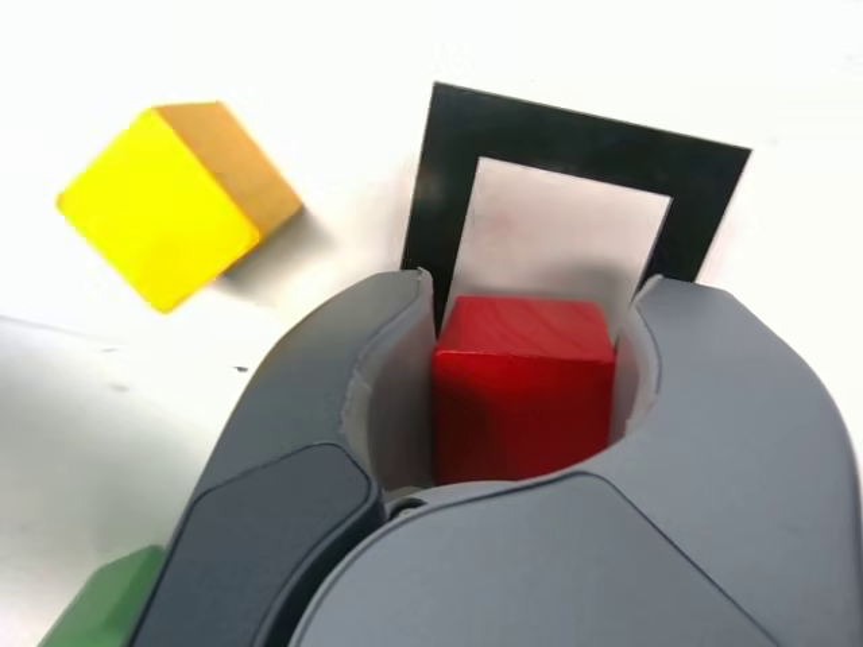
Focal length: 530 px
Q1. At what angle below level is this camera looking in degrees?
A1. 65

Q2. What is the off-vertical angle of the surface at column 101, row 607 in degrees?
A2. 4

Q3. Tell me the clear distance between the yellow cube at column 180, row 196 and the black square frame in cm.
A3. 3.4

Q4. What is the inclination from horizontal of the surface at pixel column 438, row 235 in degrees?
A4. 0

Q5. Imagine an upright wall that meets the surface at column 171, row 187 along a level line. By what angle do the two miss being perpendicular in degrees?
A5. 1

